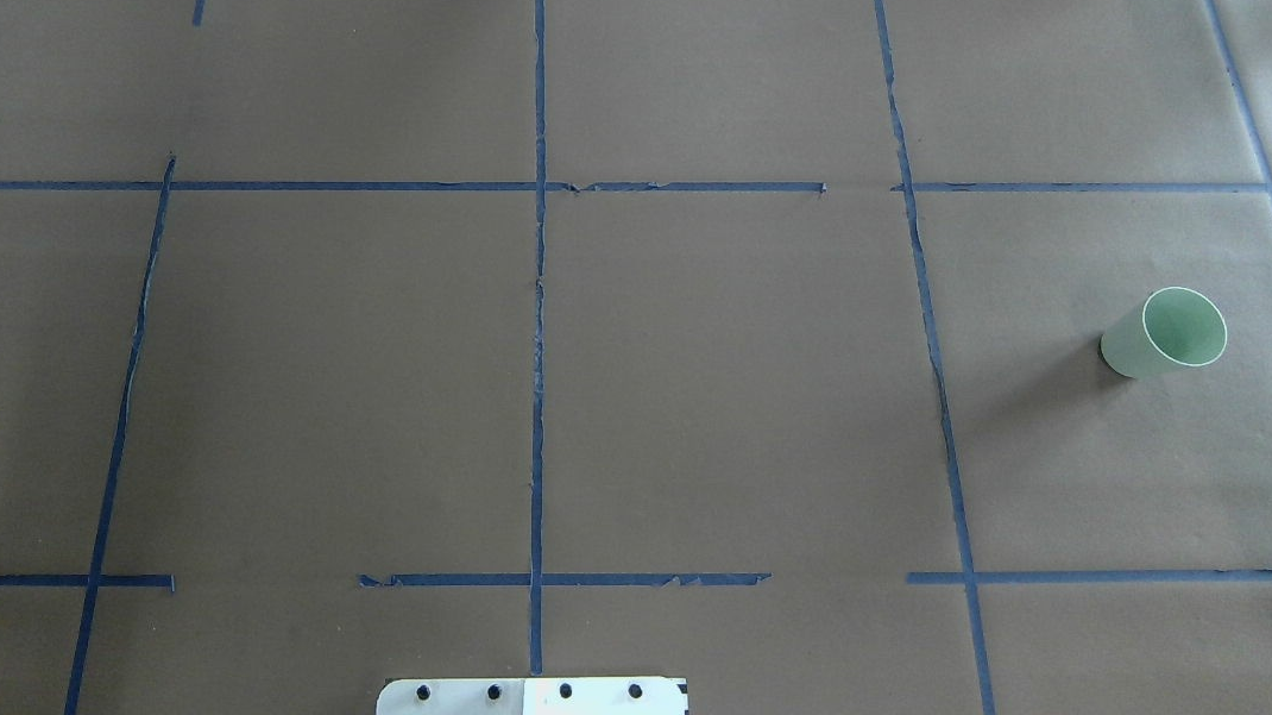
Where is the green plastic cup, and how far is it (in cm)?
(1176, 325), 80.3 cm
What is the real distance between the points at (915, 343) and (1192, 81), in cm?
48.3
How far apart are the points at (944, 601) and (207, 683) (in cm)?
66.3
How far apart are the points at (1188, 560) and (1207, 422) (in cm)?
14.1
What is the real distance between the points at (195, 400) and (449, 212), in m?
0.317
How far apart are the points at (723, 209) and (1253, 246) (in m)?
0.567
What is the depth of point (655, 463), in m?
0.793
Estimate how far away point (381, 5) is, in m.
0.980
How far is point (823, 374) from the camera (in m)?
0.824
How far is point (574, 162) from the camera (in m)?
0.908
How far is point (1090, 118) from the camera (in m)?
0.935
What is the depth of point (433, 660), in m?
0.732
